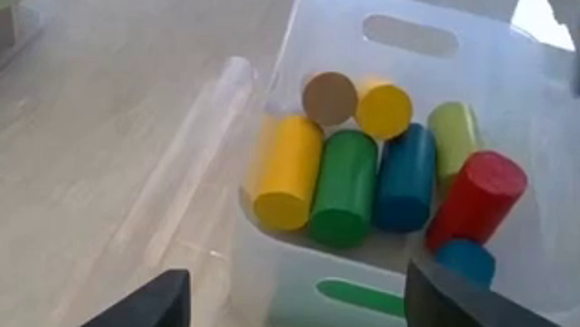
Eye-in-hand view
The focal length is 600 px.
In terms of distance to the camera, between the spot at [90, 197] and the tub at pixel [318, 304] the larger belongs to the spot at [90, 197].
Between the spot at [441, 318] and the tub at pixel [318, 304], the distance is 17.1 cm.
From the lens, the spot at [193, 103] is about 38.1 cm away.
